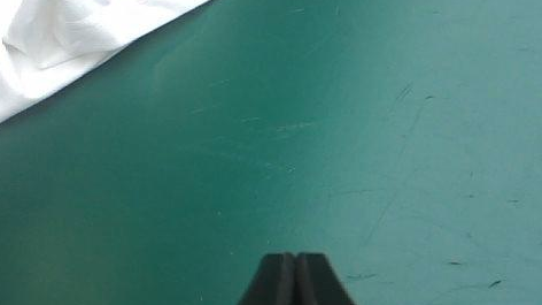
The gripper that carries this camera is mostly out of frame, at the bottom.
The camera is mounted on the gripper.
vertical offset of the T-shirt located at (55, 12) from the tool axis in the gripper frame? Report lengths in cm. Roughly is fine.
The gripper should go 3 centimeters up.
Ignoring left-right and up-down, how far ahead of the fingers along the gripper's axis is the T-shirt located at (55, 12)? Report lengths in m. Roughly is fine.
Still 0.23 meters.
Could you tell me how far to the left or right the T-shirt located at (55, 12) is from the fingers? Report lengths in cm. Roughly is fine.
Probably 13 centimeters left.
